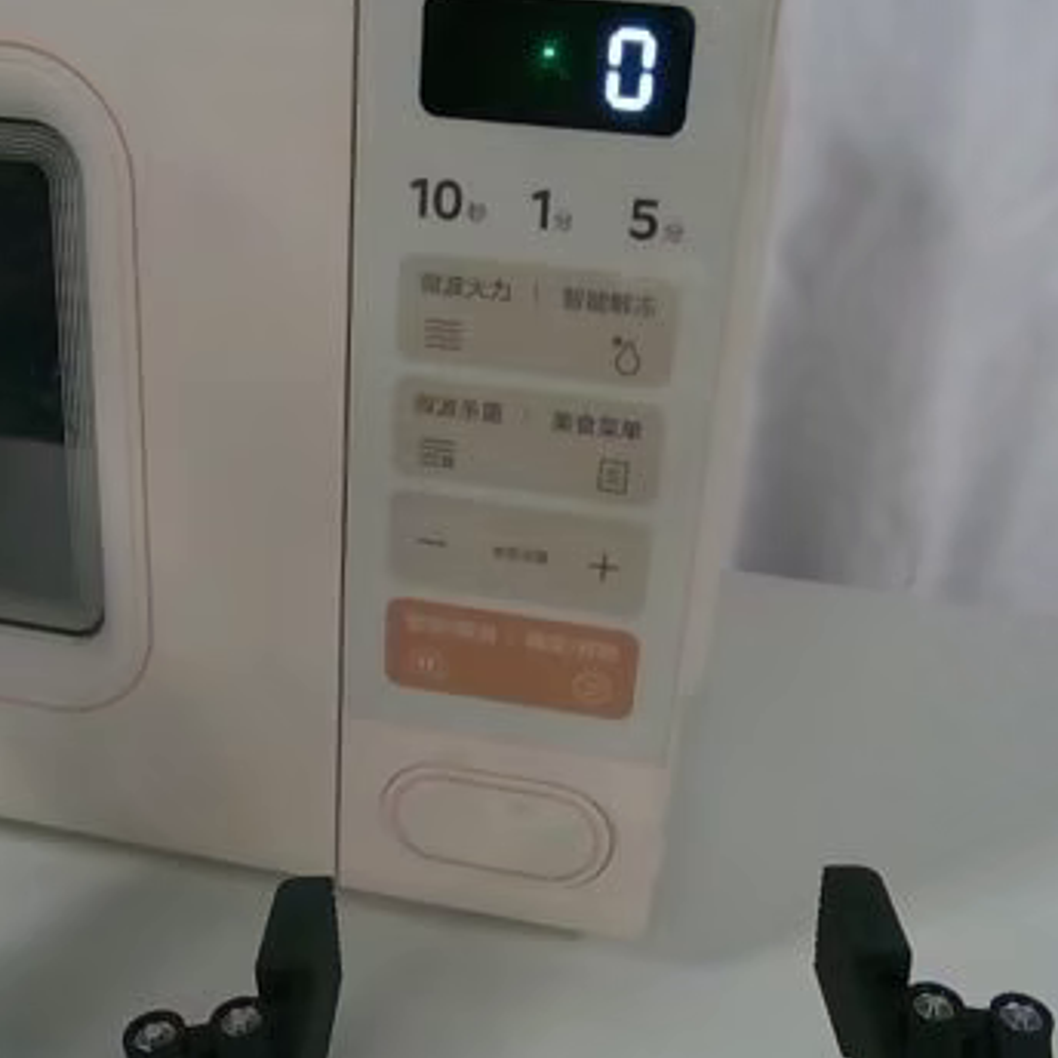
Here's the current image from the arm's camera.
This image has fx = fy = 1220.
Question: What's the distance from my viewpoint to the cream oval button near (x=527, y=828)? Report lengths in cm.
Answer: It's about 29.3 centimeters away.

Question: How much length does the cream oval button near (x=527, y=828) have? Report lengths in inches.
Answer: 2.2 inches end to end.

